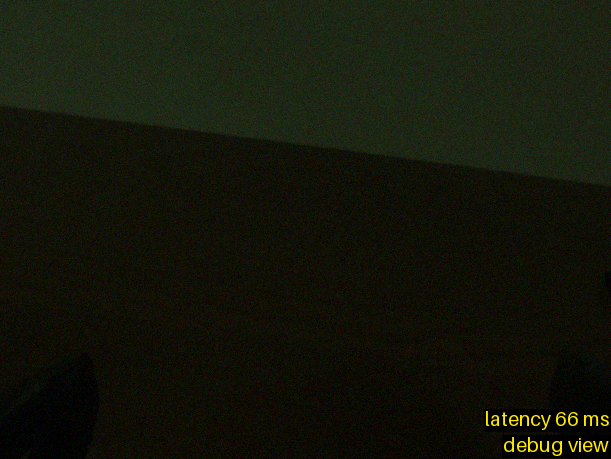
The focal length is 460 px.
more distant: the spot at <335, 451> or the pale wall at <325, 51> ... the pale wall at <325, 51>
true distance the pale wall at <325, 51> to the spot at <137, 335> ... 0.392 m
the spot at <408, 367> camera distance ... 0.311 m
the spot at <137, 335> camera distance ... 0.316 m
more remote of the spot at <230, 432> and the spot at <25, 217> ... the spot at <25, 217>
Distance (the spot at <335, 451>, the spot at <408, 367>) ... 0.081 m
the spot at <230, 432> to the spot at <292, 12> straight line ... 0.454 m
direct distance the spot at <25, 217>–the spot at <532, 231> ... 0.494 m
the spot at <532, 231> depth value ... 0.474 m
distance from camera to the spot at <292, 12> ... 0.529 m
